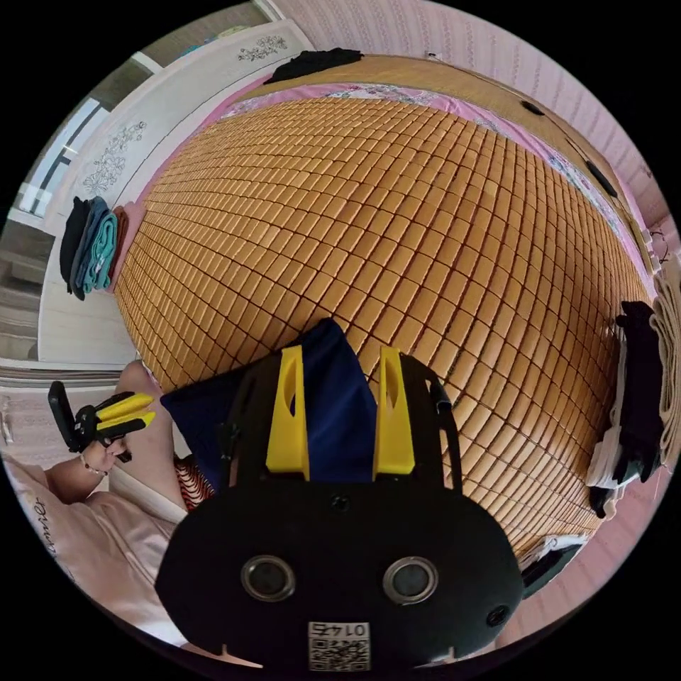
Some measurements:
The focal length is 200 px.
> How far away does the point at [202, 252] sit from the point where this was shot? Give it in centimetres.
29.0 centimetres.
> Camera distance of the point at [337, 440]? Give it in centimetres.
21.6 centimetres.
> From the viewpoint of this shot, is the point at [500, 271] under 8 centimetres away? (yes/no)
No.
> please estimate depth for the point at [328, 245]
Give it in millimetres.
242 millimetres.
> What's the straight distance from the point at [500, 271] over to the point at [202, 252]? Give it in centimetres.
47.3 centimetres.
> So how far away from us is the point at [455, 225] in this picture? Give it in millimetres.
208 millimetres.
